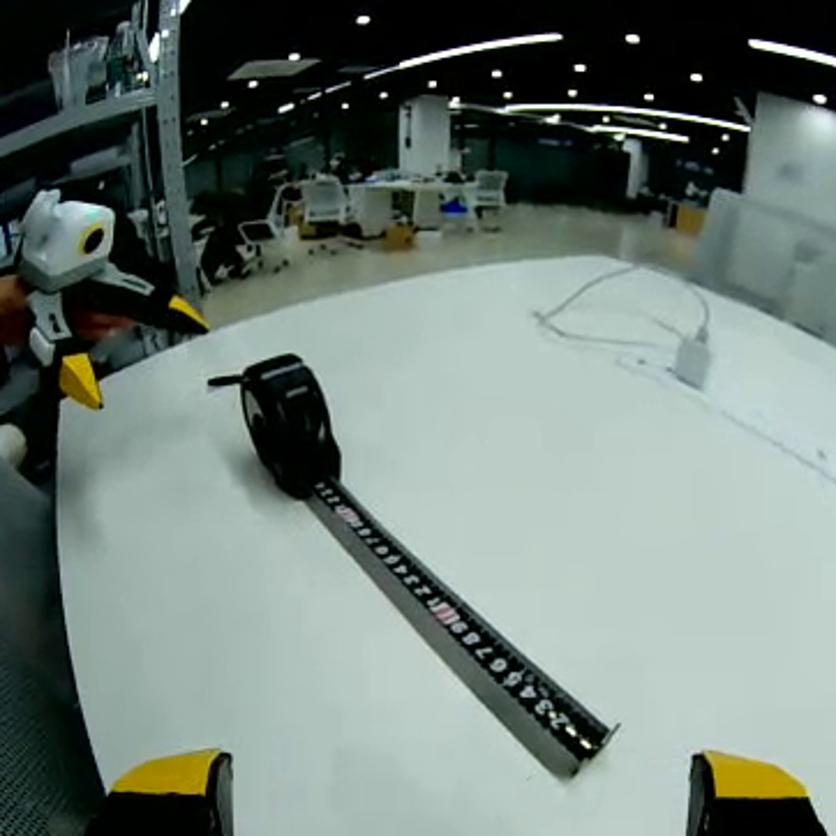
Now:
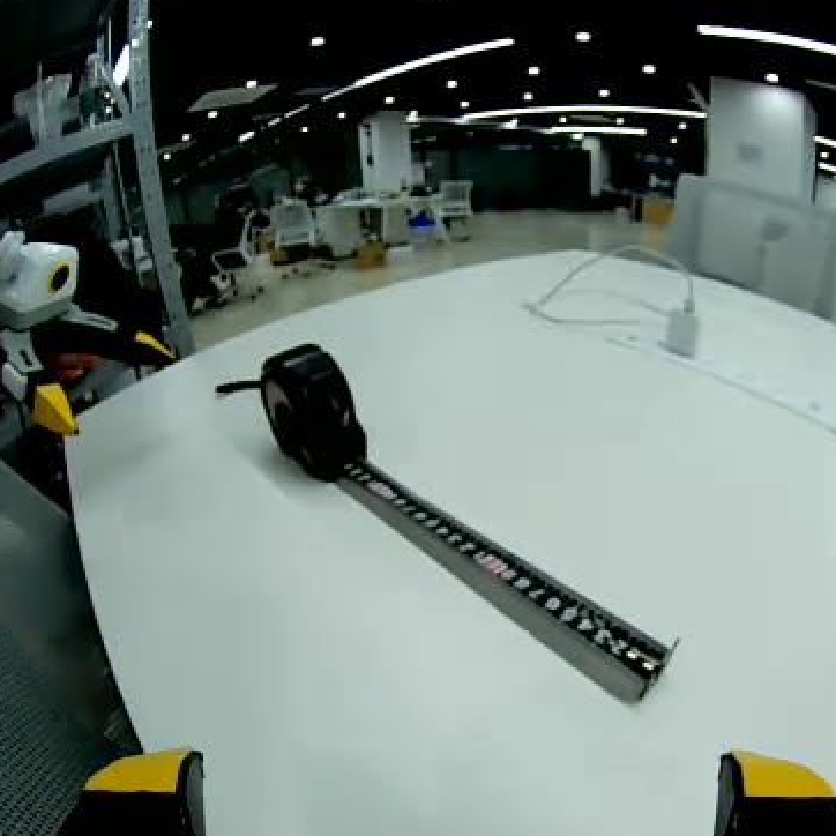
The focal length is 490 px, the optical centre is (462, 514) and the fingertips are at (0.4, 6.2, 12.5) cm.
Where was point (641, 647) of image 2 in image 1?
[581, 724]
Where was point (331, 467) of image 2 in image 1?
[302, 485]
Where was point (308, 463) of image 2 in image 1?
[280, 478]
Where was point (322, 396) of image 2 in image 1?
[295, 413]
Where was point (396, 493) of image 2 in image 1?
[362, 520]
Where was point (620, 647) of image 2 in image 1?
[560, 721]
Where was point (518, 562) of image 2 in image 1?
[470, 614]
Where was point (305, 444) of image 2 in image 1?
[279, 459]
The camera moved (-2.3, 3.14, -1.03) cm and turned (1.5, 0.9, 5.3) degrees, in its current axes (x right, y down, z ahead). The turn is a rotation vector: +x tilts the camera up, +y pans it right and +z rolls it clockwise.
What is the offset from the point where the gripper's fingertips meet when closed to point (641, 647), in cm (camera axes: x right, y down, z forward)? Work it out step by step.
Match in image 1: (581, 724)
Lens distortion: too large to triangulate
Depth ≈ 20.2 cm
Right of the camera ≈ 8.0 cm
Down from the camera ≈ 5.9 cm
From the fingertips = (right, down, depth) − fingertips = (8.0, 5.9, 20.2) − (0.4, 6.2, 12.5) = (7.6, -0.3, 7.7) cm
Would closing now pinch that exact spot? no
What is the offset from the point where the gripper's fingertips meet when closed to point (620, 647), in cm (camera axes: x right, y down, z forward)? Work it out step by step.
Match in image 1: (560, 721)
Lens distortion: too large to triangulate
Depth ≈ 20.5 cm
Right of the camera ≈ 7.0 cm
Down from the camera ≈ 5.9 cm
From the fingertips = (right, down, depth) − fingertips = (7.0, 5.9, 20.5) − (0.4, 6.2, 12.5) = (6.6, -0.3, 8.0) cm
Would closing now pinch that exact spot? no
